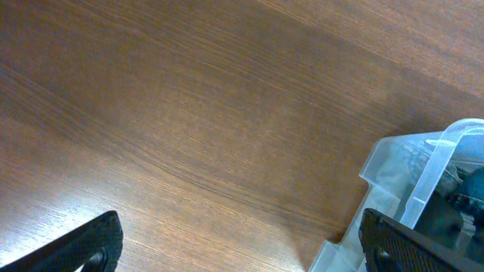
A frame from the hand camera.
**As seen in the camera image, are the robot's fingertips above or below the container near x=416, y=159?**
Below

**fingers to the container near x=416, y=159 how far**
Approx. 9.8 inches

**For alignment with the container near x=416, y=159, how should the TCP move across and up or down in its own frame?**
7.3 inches to the right, then 2.5 inches down

